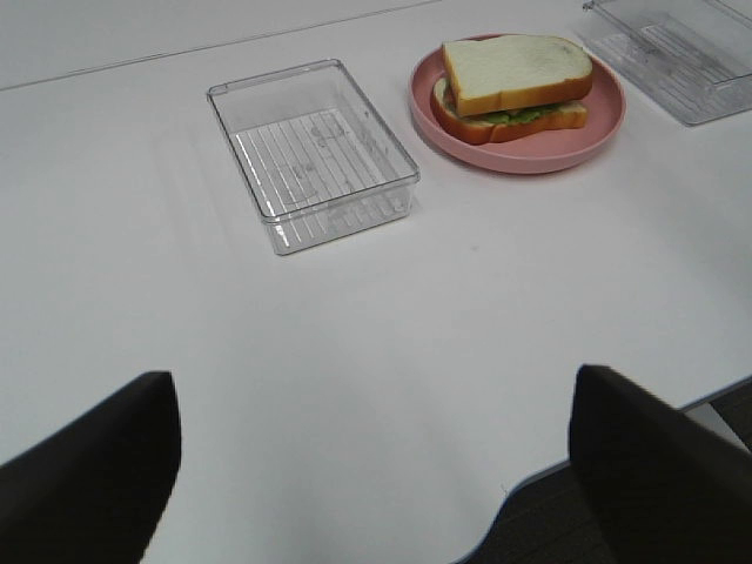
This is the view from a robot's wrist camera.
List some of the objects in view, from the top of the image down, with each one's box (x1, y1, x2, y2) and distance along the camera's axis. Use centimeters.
sandwich: [430, 35, 593, 145]; 53.1 cm
pink plate: [410, 49, 626, 174]; 55.1 cm

